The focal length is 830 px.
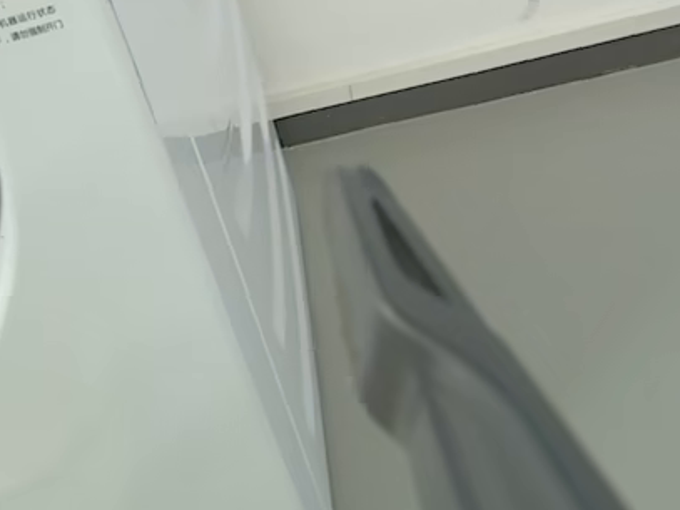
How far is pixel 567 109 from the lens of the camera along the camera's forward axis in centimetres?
98.8

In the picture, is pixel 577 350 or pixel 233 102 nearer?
pixel 233 102

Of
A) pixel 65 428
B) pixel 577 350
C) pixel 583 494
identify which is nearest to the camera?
pixel 583 494

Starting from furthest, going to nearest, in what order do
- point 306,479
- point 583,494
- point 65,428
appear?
1. point 306,479
2. point 65,428
3. point 583,494

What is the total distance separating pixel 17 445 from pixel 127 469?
0.063 meters

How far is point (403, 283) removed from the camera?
3.69 inches

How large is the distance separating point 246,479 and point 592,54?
706 millimetres

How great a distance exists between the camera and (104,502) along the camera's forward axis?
1.605ft

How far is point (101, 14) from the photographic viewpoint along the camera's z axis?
28.8cm

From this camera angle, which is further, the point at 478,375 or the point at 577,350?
the point at 577,350

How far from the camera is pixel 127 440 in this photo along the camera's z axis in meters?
0.453

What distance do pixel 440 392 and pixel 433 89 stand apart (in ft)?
3.131

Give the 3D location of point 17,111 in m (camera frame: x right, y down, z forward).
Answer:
(-0.128, -0.057, 0.309)

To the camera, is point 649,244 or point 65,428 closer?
point 65,428

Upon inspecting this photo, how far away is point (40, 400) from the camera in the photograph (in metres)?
0.424

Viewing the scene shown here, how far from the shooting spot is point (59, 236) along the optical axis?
354mm

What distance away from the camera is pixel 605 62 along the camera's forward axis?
3.289 ft

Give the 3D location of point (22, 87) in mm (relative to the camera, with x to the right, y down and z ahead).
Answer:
(-124, -65, 303)

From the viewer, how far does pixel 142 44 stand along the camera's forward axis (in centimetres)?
32.4

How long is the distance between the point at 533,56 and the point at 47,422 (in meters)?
0.731

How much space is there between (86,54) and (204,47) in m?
0.215

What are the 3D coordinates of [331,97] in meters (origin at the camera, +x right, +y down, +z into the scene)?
(-0.011, -0.190, 1.000)

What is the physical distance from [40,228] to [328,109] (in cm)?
70.4
